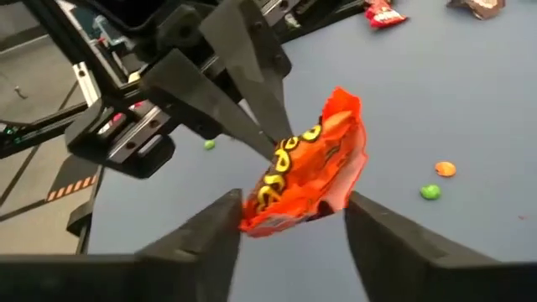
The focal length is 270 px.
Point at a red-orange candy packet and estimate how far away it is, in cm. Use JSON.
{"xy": [300, 192], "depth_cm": 9.3}
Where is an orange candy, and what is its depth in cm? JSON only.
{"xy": [446, 170], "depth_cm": 24.8}
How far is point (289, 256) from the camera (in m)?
0.233
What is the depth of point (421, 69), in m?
0.371
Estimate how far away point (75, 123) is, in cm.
14.7
